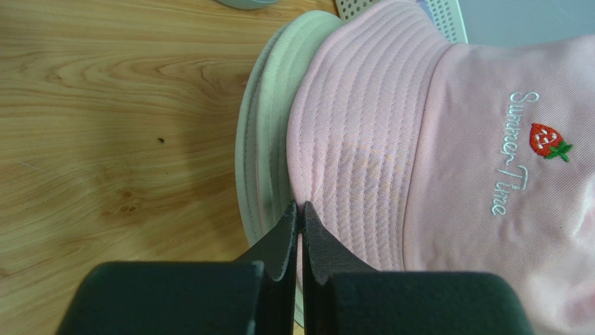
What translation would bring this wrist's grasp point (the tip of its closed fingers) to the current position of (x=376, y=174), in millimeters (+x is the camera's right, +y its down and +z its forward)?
(38, -17, 2)

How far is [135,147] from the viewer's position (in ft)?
0.77

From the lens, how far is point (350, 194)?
15.1cm

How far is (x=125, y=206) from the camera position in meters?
0.22

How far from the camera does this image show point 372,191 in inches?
5.95

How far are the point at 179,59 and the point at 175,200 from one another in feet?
0.42

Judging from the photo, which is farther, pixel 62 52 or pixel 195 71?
pixel 195 71

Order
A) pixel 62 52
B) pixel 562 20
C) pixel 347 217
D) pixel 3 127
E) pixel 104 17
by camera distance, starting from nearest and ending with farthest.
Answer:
pixel 347 217, pixel 3 127, pixel 62 52, pixel 104 17, pixel 562 20

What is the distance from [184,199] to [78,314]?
23.5 centimetres

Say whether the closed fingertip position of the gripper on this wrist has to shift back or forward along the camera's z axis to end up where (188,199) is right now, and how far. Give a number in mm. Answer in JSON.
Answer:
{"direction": "forward", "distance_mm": 106}

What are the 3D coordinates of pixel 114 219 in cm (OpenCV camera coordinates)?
(-13.5, 3.5, 21.5)

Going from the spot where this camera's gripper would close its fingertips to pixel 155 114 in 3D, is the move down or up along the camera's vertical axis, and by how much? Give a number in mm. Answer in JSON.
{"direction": "up", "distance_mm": 65}

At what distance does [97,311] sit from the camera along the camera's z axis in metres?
0.03

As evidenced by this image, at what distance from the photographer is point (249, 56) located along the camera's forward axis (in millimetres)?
332

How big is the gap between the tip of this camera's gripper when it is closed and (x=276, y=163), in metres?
0.03

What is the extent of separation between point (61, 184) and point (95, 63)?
95 millimetres

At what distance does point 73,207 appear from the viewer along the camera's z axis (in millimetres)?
201

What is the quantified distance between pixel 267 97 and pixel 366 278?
12.5 cm

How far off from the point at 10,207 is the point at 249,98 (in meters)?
0.16

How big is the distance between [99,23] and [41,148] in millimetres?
109

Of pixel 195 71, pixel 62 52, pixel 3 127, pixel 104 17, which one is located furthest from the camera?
pixel 195 71

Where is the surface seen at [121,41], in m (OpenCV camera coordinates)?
(-0.146, -0.105, 0.242)

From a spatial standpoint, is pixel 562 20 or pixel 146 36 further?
pixel 562 20

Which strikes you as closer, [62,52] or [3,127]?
[3,127]

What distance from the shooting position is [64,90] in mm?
210

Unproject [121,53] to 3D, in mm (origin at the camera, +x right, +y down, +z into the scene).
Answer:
(-146, -94, 241)

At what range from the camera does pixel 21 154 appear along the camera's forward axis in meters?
0.19
